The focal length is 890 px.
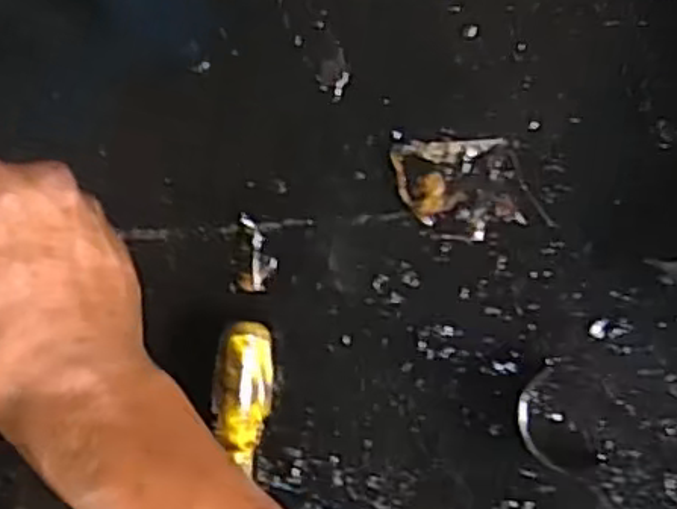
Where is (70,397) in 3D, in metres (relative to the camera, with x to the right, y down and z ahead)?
(-0.081, 0.043, 0.271)

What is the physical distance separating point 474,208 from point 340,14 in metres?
0.135

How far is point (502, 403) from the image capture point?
19.25 inches

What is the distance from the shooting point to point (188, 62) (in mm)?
517

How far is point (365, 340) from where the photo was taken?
50.5cm

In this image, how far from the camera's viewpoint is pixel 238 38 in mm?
513

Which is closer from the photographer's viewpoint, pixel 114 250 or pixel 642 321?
pixel 114 250

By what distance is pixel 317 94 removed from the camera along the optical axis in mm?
505

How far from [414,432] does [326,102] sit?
19.2 cm

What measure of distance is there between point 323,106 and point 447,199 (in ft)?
0.291

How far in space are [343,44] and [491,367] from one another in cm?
19.9

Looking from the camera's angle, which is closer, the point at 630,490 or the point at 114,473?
the point at 114,473

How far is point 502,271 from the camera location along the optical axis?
1.611 feet

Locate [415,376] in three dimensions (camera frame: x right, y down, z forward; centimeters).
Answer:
(4.3, 6.7, 50.1)

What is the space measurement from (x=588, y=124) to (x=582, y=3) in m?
0.067

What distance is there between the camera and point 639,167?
1.560 feet

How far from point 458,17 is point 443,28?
1.0 centimetres

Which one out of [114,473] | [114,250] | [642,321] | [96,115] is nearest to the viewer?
[114,473]

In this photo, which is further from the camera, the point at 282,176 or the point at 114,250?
the point at 282,176

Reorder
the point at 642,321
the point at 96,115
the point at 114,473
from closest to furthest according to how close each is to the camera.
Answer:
1. the point at 114,473
2. the point at 642,321
3. the point at 96,115

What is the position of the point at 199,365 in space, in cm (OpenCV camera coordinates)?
(-8.0, 6.3, 51.3)

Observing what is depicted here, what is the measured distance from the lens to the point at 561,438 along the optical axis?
0.484 meters

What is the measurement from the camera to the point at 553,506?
0.485m
